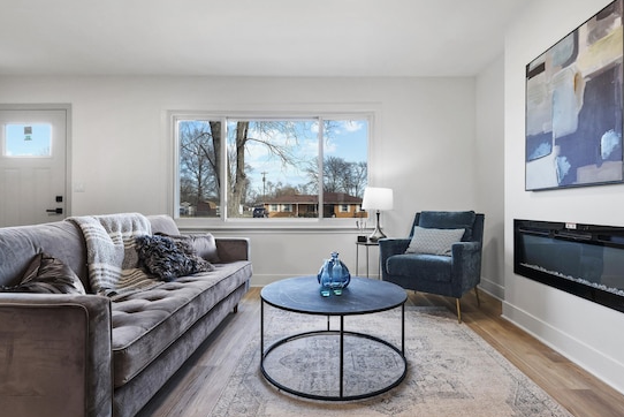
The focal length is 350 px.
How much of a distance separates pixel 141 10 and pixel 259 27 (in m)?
0.90

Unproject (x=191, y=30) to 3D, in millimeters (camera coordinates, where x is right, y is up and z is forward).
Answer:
(-1020, 1518, 2971)

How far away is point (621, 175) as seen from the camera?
1639mm

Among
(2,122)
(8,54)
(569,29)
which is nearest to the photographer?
(569,29)

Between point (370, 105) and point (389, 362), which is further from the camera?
point (370, 105)

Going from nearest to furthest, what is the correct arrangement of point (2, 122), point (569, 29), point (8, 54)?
point (569, 29) → point (8, 54) → point (2, 122)

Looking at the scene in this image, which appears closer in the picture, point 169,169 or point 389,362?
point 389,362

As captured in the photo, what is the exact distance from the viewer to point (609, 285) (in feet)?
5.82

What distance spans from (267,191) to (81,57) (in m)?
2.31

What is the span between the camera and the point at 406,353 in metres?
2.17

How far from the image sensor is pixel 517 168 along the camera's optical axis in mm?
2602

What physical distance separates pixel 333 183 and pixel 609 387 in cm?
296

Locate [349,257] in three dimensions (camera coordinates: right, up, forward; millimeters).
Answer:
(437, -559, 3998)

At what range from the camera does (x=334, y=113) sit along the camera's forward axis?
4040 mm

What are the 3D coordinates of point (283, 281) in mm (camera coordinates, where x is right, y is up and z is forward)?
(-174, -462, 2229)

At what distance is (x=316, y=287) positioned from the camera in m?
2.08

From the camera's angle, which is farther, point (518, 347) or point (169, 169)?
point (169, 169)

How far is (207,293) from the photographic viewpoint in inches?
86.5

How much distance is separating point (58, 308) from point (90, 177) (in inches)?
135

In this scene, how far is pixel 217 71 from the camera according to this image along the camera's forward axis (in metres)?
3.90

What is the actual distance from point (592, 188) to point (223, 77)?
3.65 m

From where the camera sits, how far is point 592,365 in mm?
1878

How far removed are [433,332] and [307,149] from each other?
2.47 m
